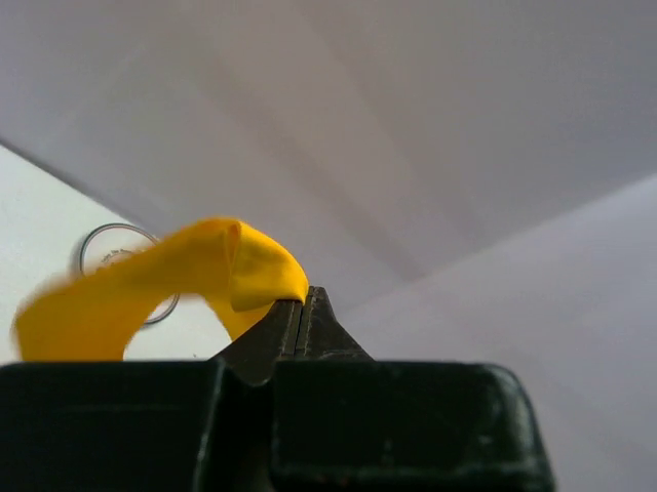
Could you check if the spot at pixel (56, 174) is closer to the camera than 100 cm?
Yep.
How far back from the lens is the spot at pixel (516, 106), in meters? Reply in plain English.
The depth of the spot at pixel (516, 106) is 0.695 m.
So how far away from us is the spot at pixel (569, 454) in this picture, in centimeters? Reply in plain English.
The distance from the camera to the spot at pixel (569, 454) is 74.5 cm.
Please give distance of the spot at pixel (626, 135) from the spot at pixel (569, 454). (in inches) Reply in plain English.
The spot at pixel (569, 454) lies at a distance from the spot at pixel (626, 135) of about 24.3 in.
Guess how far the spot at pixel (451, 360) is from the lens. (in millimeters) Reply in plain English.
The spot at pixel (451, 360) has a depth from the camera of 935 mm.
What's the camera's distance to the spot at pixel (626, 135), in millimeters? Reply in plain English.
From where the picture was taken, the spot at pixel (626, 135) is about 770 mm away.
